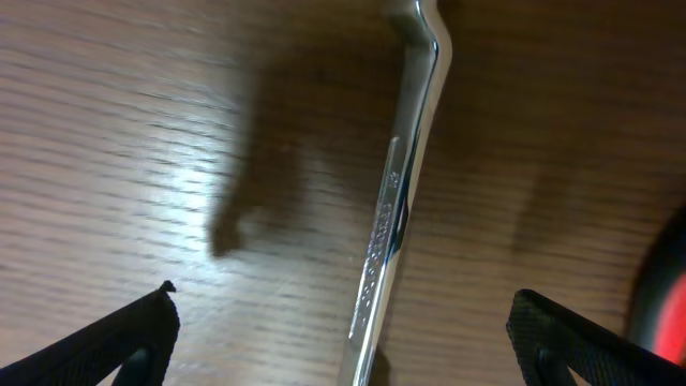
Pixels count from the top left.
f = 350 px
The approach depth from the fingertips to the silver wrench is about 0.9 inches.
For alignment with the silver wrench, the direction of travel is right.
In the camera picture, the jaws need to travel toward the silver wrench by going up.
